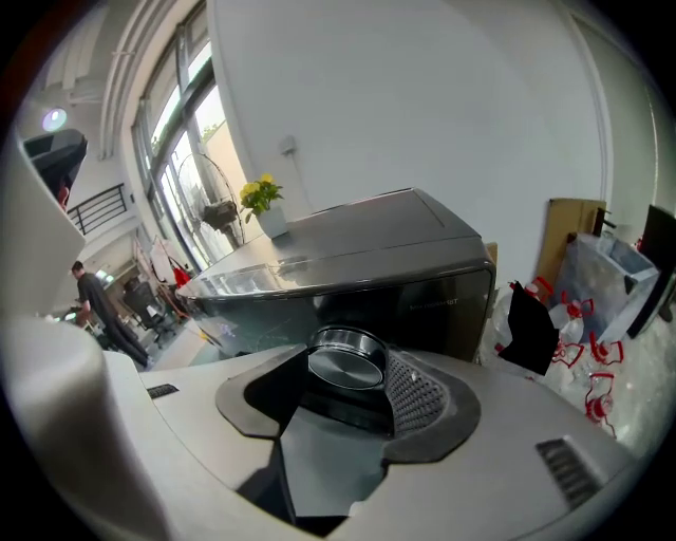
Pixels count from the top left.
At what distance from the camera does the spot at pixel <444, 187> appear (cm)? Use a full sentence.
Judging by eye, the spot at pixel <444, 187> is 61.9 centimetres from the camera.

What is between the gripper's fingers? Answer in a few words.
A round metallic knob.

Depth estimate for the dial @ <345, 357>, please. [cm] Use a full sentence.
Relative to the camera, the dial @ <345, 357> sits at a depth of 9.4 centimetres.

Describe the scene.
A gripper reaches toward a dark, glossy appliance with a round silver control on its front, set against a white wall. Yellow flowers in a white pot stand on top, near tall windows. A person in dark clothes is in the background on the left, and clear plastic bottles with red handles sit on the floor to the right.

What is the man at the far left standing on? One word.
Floor

